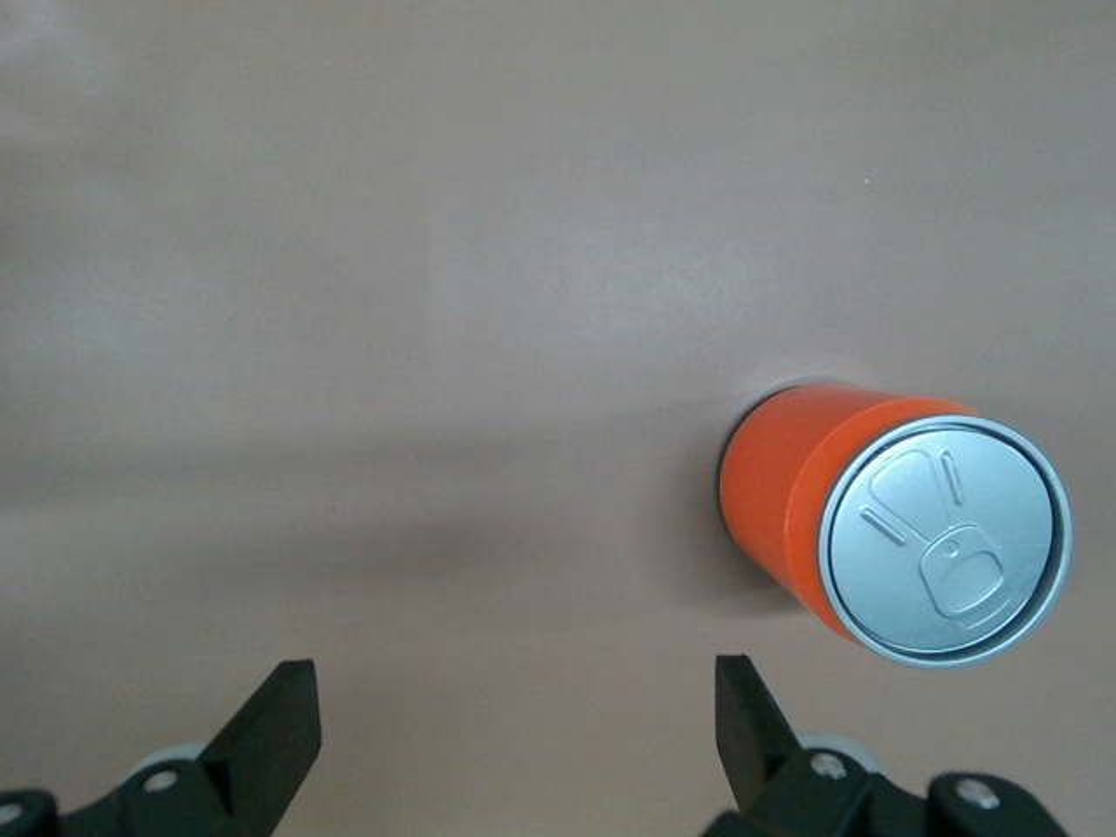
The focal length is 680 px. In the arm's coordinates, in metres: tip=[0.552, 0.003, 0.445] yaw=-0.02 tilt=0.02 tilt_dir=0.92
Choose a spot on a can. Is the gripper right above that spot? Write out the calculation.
Can: pixel (898, 525)
Spot straight below the gripper: (538, 440)
Error right in the picture ≈ 0.229 m
Error up in the picture ≈ -0.034 m
Picture right, in the arm's axes = (cos(yaw), sin(yaw)) = (cos(-0.02), sin(-0.02)) = (1.000, -0.020)
Picture up, in the arm's axes = (-sin(yaw), cos(yaw)) = (0.020, 1.000)
Move = error right × picture right + error up × picture up = 0.229 × (1.000, -0.020) + (-0.034) × (0.020, 1.000) = (0.228, -0.039) m
Goal = tip + move = (0.552, 0.003) + (0.228, -0.039) = (0.780, -0.036) m
Distance to move = √(0.228² + (-0.039)²) = 0.231 m
Lined up (within 0.02 m)? 0.231 ≥ 0.02, so no
